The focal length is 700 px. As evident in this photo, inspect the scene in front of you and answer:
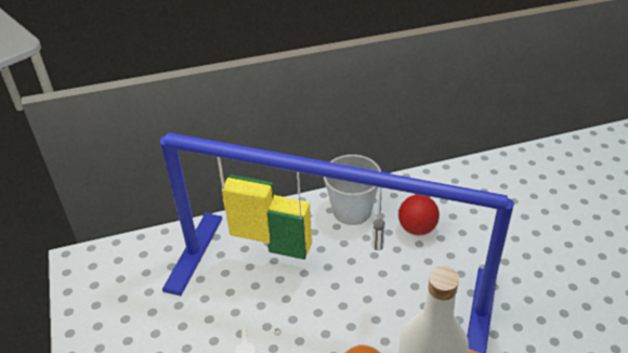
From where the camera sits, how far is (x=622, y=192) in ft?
3.862

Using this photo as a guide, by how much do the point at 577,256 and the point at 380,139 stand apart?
560 millimetres

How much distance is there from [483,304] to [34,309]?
148.0cm

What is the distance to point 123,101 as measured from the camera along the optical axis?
128.3cm

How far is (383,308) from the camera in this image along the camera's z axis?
1.025m

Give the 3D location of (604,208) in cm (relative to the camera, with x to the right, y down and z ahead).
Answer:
(48.9, 5.4, 115.1)

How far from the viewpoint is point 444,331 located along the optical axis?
0.721m

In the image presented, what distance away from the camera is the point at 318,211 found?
3.834 feet

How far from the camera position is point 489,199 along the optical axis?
2.753 feet

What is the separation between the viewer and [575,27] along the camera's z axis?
4.802 ft

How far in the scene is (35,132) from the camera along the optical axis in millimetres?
1278

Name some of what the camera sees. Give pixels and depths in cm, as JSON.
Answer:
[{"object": "ball", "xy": [418, 214], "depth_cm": 107.7}, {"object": "cup", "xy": [352, 204], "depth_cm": 109.5}, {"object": "sponge", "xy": [289, 227], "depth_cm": 99.7}]

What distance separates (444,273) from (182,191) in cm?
44.9

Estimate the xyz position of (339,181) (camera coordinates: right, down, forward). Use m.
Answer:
(0.042, 0.008, 1.160)

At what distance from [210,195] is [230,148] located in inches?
23.40
